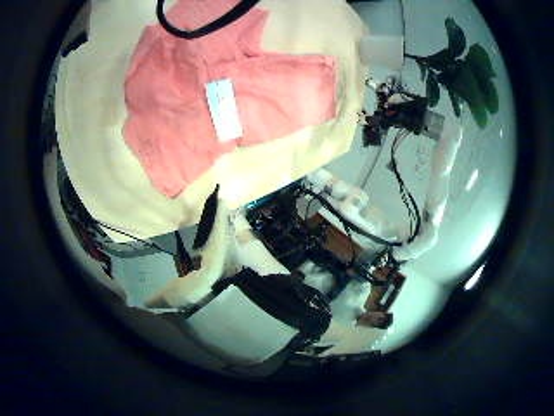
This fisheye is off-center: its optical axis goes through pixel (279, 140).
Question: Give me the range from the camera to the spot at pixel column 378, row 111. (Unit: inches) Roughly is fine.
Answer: 13 in.

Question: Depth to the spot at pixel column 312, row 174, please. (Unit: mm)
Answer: 639 mm.

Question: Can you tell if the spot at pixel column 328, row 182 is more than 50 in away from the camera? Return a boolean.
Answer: False

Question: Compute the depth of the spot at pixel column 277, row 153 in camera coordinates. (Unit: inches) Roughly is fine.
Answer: 16 in.

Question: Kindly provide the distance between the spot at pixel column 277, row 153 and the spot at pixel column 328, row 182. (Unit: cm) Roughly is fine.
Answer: 33 cm.

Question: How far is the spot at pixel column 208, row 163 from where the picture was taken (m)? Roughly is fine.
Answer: 0.23 m.

